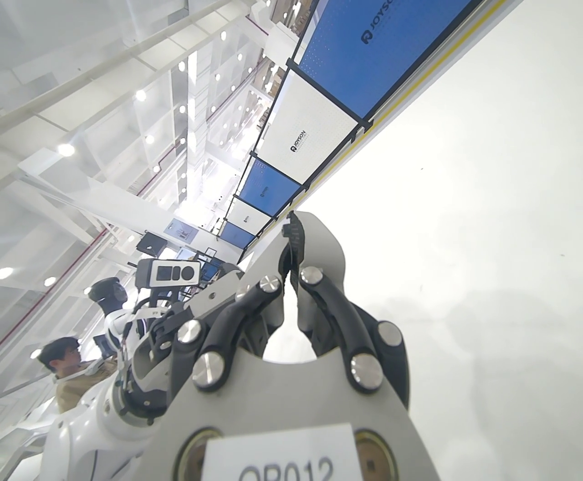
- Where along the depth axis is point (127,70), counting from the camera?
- About 481.0 cm.
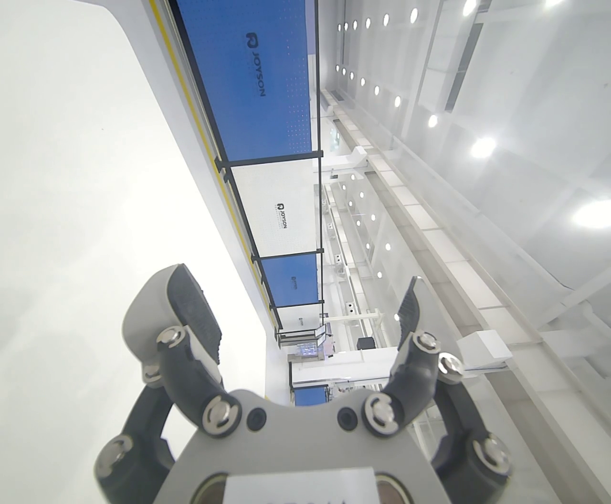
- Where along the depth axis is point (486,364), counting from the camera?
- About 327.2 cm.
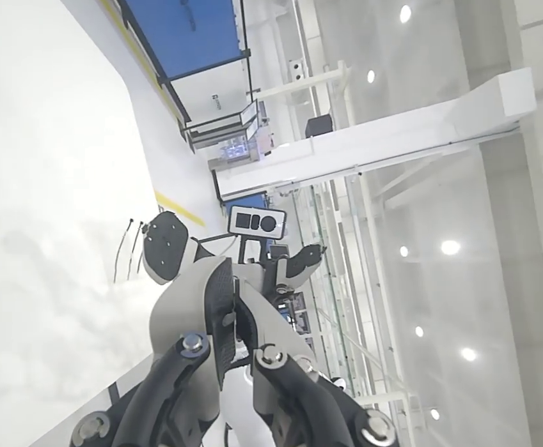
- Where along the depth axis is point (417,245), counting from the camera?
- About 470.1 cm.
